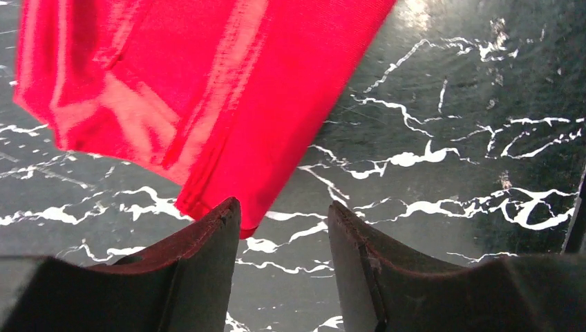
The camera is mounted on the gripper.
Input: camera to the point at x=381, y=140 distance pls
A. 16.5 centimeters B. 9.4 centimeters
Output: A.
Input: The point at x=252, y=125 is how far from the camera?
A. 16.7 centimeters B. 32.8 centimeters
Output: A.
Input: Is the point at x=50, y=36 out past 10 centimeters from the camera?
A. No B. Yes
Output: B.
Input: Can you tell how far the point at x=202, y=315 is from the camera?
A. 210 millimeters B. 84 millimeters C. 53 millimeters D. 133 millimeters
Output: B.
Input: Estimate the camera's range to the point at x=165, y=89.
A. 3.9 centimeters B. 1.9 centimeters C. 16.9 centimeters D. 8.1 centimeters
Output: C.
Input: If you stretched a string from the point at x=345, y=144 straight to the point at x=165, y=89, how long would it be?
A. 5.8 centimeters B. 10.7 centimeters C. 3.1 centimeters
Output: B.
